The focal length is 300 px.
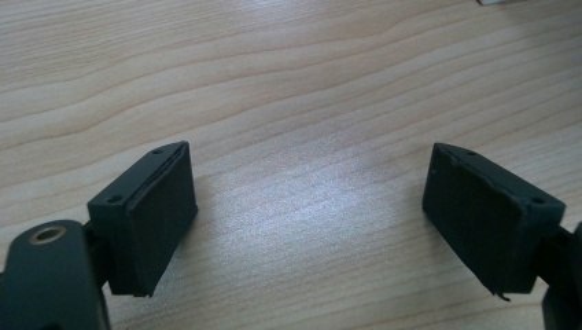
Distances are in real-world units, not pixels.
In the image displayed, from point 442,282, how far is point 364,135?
0.06m

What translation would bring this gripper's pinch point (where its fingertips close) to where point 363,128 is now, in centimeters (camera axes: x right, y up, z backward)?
(1.9, 1.6, -0.6)

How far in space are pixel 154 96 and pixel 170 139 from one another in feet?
0.07

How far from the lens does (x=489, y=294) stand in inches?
3.65

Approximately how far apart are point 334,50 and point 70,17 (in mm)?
126

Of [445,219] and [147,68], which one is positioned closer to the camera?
[445,219]

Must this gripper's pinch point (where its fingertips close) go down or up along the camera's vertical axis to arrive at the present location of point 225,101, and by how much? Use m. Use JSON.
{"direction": "up", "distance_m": 0.028}

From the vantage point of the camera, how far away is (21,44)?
0.13 meters

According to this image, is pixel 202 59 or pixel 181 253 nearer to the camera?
pixel 181 253

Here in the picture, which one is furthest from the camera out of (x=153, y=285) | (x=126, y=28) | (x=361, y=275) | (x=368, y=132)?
(x=126, y=28)

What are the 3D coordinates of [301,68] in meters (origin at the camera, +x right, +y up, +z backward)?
(0.004, 0.042, -0.130)

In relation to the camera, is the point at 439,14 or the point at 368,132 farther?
the point at 439,14

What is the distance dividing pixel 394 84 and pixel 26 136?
0.487 feet

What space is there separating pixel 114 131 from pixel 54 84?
38mm

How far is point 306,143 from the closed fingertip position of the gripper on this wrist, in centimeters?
1.1

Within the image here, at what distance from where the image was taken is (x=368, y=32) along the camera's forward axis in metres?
0.14

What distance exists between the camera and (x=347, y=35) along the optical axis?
13.8cm

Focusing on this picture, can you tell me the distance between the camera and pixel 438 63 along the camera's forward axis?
13.2 centimetres

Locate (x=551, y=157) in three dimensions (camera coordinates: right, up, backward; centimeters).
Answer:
(9.9, 0.3, -11.3)

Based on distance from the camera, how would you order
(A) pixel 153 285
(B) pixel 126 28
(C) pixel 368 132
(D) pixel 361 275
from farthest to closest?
(B) pixel 126 28, (C) pixel 368 132, (D) pixel 361 275, (A) pixel 153 285

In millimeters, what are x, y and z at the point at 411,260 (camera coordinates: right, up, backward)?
(39, -31, -97)

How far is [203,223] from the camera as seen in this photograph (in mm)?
101

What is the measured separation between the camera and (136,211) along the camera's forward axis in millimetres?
64

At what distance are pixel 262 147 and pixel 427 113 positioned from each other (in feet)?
0.22

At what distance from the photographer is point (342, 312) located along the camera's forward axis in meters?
0.09

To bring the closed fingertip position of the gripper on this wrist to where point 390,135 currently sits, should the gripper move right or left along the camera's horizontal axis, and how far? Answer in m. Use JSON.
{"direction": "right", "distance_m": 0.029}

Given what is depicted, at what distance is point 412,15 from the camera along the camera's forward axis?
0.473ft
